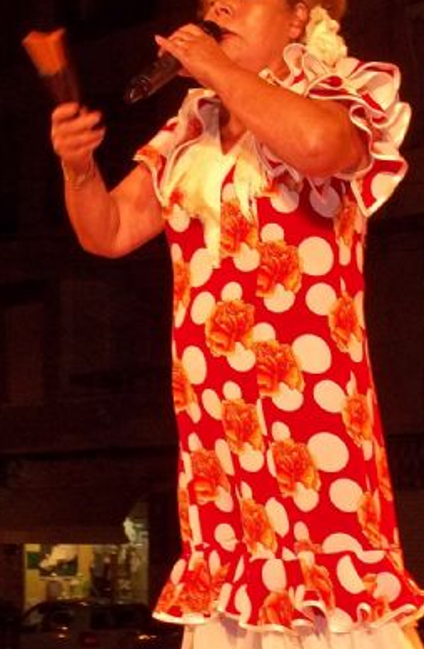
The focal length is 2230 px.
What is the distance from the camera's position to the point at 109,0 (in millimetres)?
36933

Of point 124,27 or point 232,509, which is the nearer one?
point 232,509

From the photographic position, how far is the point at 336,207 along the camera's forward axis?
14.4 feet

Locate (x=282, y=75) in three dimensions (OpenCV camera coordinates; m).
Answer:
(0.14, -0.49, 4.43)

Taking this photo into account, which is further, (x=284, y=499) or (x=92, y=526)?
(x=92, y=526)

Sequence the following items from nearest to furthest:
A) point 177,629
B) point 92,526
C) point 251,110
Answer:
1. point 251,110
2. point 177,629
3. point 92,526

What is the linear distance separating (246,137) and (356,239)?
30 centimetres

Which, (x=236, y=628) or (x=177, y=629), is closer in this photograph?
(x=236, y=628)

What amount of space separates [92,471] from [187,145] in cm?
3174

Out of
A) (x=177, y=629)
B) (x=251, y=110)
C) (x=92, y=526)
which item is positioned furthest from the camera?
(x=92, y=526)

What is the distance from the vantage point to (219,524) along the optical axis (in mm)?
4365

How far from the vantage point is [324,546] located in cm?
422

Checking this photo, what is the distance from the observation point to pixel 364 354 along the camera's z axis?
4385mm

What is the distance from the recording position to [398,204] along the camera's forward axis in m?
29.8

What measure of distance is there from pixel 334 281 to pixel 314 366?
179 mm

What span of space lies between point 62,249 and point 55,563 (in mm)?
5226

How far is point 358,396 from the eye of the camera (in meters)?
4.33

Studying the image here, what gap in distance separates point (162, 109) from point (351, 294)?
98.8 ft

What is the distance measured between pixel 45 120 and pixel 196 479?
1301 inches

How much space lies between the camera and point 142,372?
118ft

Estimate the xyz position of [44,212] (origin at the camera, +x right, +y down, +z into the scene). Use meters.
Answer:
(-2.79, -1.86, 37.20)

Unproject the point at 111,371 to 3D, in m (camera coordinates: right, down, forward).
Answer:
(-1.66, 0.77, 36.63)

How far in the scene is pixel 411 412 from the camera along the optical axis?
99.0 feet
